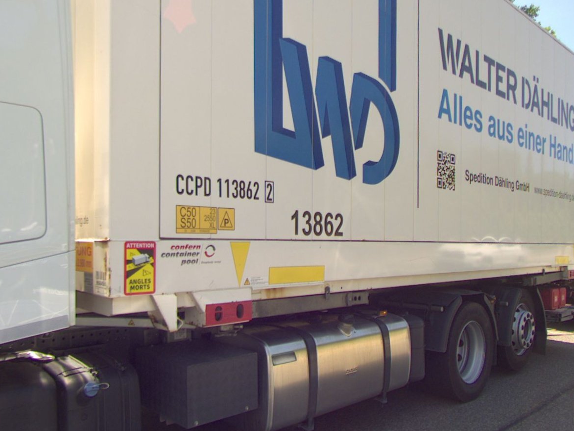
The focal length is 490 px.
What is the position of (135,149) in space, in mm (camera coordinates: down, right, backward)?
(-314, -755, -2380)

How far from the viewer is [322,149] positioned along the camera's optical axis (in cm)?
328

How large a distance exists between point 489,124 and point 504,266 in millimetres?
1421

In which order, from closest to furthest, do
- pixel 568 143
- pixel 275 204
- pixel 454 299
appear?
1. pixel 275 204
2. pixel 454 299
3. pixel 568 143

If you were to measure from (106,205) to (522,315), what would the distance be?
5.19m

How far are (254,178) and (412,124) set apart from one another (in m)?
1.75

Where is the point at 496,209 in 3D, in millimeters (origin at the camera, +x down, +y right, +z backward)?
(-55, 2084, -5043)

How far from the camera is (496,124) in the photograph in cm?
512

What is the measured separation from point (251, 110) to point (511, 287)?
426 cm

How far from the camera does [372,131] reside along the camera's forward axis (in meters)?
3.67

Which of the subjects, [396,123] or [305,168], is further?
[396,123]

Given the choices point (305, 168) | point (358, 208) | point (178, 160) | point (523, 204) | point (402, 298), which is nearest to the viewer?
point (178, 160)

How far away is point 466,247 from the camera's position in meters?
4.64

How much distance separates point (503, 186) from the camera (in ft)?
17.1

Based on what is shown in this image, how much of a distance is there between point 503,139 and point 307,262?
3153mm

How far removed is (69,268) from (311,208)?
5.19 feet

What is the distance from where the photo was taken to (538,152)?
593 centimetres

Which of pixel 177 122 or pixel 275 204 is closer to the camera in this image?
pixel 177 122

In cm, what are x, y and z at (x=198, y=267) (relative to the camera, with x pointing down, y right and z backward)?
(27, -48, -257)

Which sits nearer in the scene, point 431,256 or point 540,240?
point 431,256

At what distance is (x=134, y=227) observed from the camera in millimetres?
2357

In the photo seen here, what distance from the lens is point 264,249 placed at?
2895 mm

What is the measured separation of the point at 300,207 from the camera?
10.3 ft
